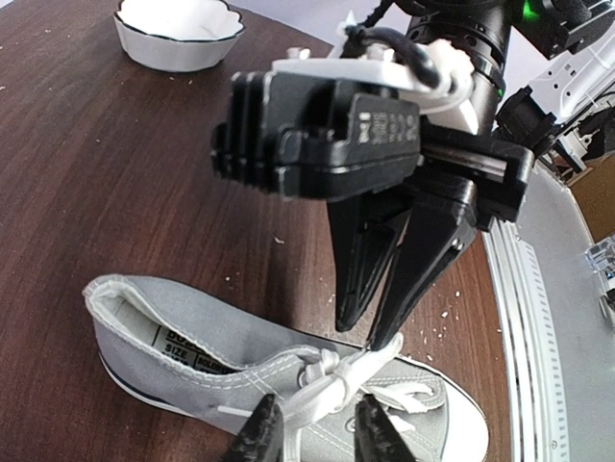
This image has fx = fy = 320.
**Question:** Suppose a toy car drives from the shoe straight to the photo's left side. Does it have to cross the middle of the photo?
**Answer:** no

**Question:** If the camera pans right, will the shoe drift toward the middle of the frame?
**Answer:** no

**Question:** If this photo were printed and then turned round through a half circle, which side would the scalloped white bowl seen at (x=202, y=23) be on, right or left?
**Answer:** right

